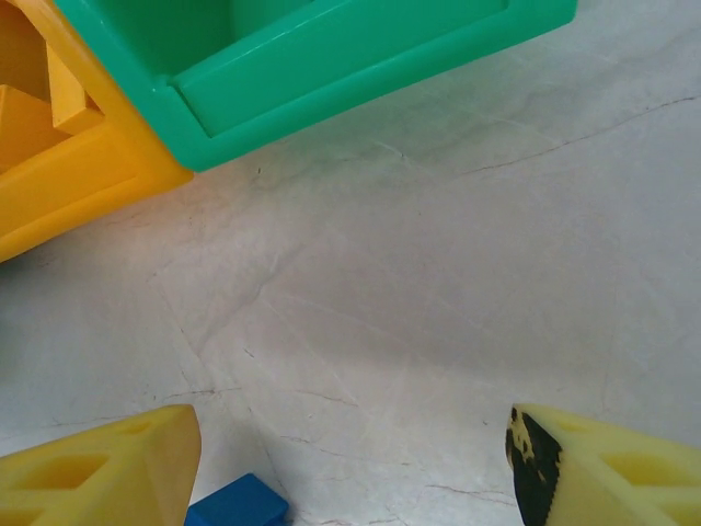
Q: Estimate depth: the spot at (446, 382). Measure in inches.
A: ~5.2 inches
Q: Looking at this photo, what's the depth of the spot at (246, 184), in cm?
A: ~17.2 centimetres
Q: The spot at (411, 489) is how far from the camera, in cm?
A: ~13.4 centimetres
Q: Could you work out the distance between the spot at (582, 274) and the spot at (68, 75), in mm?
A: ~199 millimetres
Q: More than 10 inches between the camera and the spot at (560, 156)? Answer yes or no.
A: no
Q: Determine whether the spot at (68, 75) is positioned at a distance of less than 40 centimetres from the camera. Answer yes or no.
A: yes
